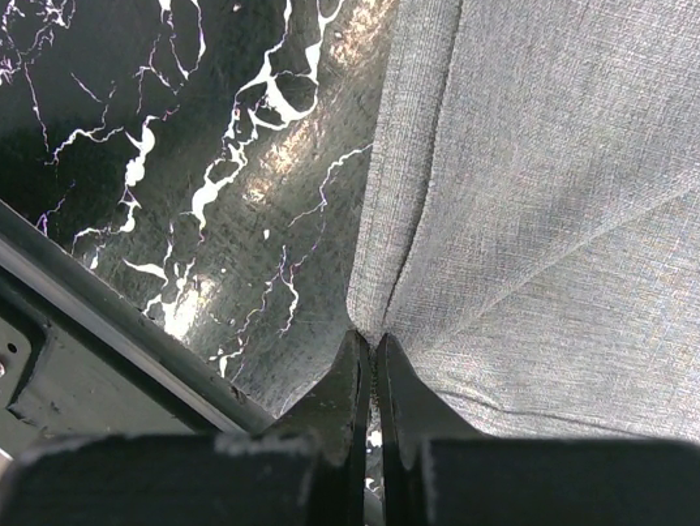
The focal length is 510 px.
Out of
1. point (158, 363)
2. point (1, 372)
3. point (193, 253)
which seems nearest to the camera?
point (193, 253)

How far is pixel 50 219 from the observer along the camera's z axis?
253 mm

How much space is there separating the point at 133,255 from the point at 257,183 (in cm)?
7.8

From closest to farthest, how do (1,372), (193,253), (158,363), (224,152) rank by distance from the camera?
(224,152)
(193,253)
(158,363)
(1,372)

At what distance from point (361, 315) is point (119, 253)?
15.3cm

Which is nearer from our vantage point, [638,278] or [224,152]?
[638,278]

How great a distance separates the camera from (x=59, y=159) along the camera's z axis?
238 millimetres

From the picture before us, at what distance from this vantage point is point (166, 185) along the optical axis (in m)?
0.23

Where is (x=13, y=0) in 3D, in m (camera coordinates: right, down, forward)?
(-0.135, -0.105, 0.215)

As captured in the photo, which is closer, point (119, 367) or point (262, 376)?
point (262, 376)

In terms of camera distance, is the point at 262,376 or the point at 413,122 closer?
the point at 413,122

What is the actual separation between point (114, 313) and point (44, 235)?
0.163 feet

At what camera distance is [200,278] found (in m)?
0.24

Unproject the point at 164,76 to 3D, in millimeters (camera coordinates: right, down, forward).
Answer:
(-73, -73, 207)

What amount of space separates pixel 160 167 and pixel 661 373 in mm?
218

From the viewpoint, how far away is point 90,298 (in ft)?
0.87

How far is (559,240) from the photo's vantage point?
0.17m

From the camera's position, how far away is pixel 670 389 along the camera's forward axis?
0.18 m

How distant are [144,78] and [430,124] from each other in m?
0.12

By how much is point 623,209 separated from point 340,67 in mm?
109

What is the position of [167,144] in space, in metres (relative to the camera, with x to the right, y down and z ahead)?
(-0.076, -0.049, 0.218)

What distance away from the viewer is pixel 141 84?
21.1 centimetres

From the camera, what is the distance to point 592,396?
0.643 ft
